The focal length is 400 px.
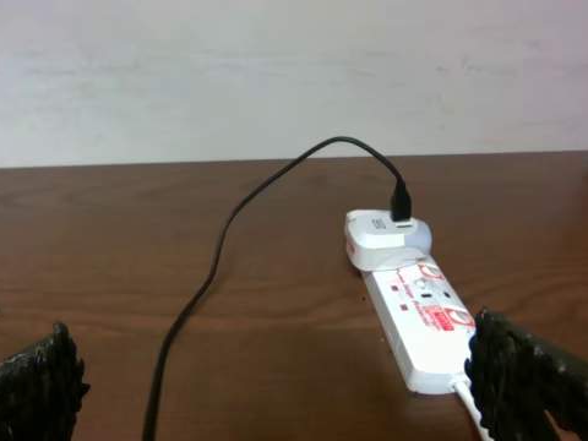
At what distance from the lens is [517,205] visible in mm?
508

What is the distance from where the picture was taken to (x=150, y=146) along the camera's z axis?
0.588 metres

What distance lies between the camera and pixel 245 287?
0.364m

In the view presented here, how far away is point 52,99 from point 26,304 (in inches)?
13.21

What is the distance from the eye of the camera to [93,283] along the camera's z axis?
363 mm

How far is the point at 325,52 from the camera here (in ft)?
1.802

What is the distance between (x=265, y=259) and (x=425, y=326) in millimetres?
168

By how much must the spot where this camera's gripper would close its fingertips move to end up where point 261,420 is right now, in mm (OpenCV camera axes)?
(-14, 95, 160)

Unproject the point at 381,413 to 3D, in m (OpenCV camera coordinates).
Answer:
(0.056, 0.125, 0.263)

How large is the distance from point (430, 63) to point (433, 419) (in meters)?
0.479

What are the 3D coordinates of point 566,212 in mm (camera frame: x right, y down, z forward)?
(324, -10, 495)

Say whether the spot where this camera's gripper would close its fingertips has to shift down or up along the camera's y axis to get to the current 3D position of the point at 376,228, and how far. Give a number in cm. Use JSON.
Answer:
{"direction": "up", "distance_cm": 2.8}

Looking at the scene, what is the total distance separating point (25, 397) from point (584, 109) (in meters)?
0.774

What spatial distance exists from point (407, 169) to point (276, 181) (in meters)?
0.196

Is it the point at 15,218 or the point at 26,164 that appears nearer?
the point at 15,218

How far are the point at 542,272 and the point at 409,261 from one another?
5.74 inches

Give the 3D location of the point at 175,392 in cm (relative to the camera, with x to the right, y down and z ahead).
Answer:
(-8.2, 11.9, 26.9)

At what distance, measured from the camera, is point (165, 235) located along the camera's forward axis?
43.3 centimetres

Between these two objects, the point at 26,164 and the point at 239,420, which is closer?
the point at 239,420

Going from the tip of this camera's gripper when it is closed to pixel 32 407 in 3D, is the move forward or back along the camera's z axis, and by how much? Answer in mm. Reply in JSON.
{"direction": "back", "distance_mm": 22}

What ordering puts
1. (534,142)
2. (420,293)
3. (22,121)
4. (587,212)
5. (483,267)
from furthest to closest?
1. (534,142)
2. (22,121)
3. (587,212)
4. (483,267)
5. (420,293)

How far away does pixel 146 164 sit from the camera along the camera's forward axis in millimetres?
596

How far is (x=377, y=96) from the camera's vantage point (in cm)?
58.8

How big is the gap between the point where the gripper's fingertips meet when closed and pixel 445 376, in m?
0.215

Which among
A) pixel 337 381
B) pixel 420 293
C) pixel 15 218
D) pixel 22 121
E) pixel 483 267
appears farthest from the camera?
pixel 22 121

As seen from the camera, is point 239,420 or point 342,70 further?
point 342,70

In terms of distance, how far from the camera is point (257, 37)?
53.0 centimetres
